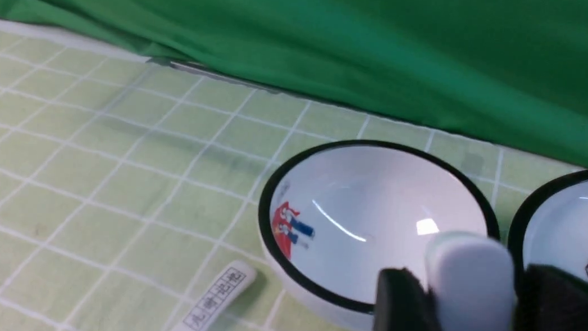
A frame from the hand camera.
Find the depth of point x=580, y=260. (Unit: m)
Answer:
Roughly 0.288 m
What's the distance to point x=455, y=244 from the camera position? (Unit: m)
Answer:
Roughly 0.101 m
From the camera's point of view, which is nearer: point x=109, y=276 or point x=541, y=124?
Answer:
Point x=109, y=276
Depth to point x=276, y=140, please. (Unit: m)
Answer:
Roughly 0.371 m
Can you estimate how far point x=276, y=140 is from point x=99, y=211? (Unit: m)
Answer:
Roughly 0.130 m
